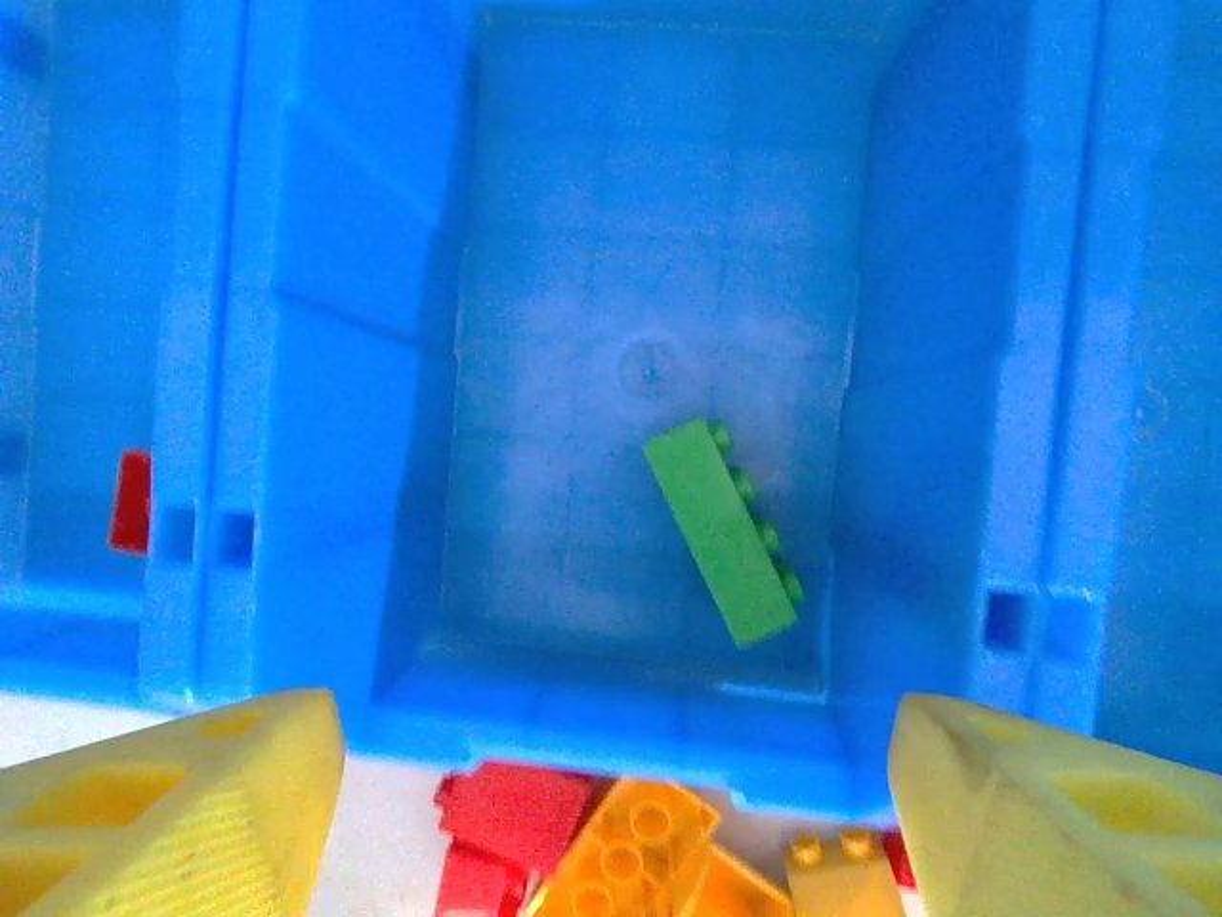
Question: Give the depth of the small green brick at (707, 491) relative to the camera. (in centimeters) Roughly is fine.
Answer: 21cm

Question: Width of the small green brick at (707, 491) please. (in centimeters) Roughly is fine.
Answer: 2cm

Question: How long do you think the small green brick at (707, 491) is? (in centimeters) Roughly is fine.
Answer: 6cm

